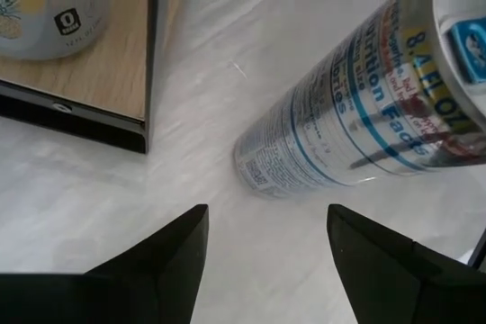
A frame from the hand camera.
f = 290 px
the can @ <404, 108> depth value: 7.3 centimetres
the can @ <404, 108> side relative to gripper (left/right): right
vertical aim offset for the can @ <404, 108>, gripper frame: up 4.4 centimetres
